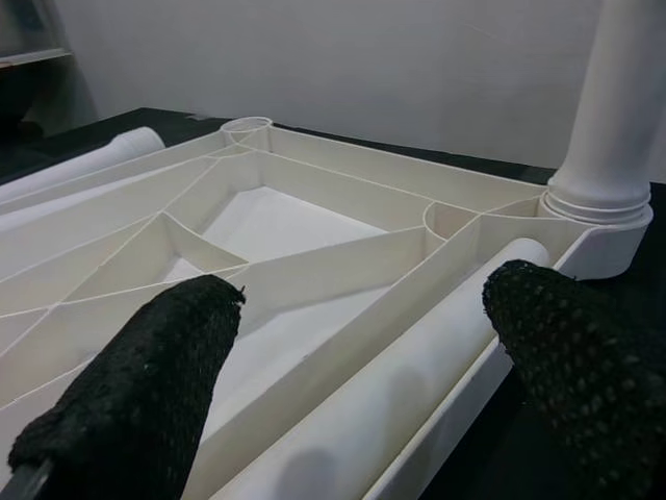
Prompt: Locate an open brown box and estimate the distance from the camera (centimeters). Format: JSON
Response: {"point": null, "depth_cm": null}

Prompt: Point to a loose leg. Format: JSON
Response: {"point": [417, 353]}

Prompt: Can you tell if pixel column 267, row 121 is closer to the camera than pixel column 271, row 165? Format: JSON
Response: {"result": false}

